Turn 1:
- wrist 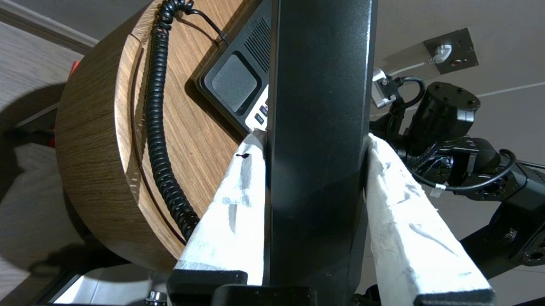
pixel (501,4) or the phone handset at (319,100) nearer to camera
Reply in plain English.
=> Looks like the phone handset at (319,100).
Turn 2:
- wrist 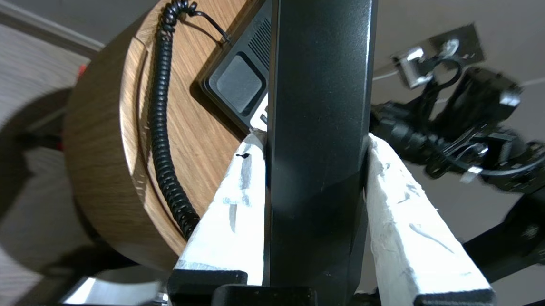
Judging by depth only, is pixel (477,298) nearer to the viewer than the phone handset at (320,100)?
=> Yes.
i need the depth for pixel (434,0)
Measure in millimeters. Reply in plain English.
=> 562 mm.
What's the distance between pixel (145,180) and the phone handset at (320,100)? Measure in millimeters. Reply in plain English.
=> Just about 228 mm.
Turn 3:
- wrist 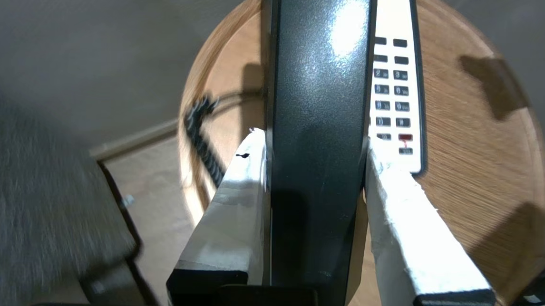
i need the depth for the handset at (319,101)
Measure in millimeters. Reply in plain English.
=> I'd say 113 mm.
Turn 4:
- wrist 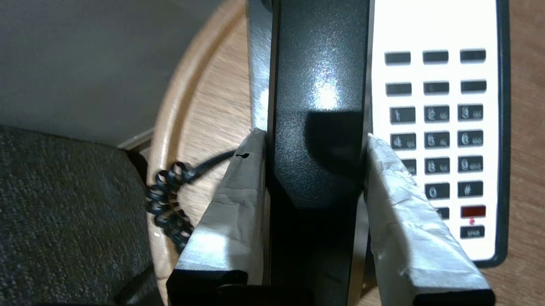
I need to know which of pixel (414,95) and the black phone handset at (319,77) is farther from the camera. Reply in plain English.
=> I'd go with pixel (414,95).
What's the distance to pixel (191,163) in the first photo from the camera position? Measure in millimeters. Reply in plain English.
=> Somewhere near 346 mm.
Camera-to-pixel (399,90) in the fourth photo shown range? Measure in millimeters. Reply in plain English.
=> I'd estimate 182 mm.
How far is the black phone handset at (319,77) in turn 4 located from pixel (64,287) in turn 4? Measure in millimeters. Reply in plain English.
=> Close to 383 mm.
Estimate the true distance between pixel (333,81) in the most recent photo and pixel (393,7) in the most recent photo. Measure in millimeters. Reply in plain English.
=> Close to 129 mm.
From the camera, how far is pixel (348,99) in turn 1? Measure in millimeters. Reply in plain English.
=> That's 118 mm.
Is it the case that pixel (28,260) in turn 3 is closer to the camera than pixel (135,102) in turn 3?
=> Yes.
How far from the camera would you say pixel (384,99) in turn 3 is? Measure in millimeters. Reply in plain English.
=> Close to 285 mm.
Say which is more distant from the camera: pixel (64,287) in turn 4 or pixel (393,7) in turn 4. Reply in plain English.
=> The farther one is pixel (64,287) in turn 4.
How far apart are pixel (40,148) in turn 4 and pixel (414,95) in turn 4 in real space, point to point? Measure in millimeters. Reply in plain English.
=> The distance is about 473 mm.
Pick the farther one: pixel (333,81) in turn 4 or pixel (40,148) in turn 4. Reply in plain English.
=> pixel (40,148) in turn 4
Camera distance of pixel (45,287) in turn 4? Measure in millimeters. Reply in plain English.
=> Depth: 315 mm.
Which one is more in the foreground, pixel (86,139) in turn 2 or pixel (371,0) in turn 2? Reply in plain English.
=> Pretty sure it's pixel (371,0) in turn 2.
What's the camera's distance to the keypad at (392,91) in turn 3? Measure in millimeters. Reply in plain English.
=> It's about 287 mm away.
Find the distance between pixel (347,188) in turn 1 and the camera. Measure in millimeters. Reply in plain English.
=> 122 mm, roughly.
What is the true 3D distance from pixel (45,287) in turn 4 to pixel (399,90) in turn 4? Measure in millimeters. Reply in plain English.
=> The distance is about 375 mm.
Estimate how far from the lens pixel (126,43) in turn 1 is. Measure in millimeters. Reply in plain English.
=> I'd estimate 299 mm.
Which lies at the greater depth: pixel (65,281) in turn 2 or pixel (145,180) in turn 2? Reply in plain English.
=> Pixel (65,281) in turn 2 lies farther out.
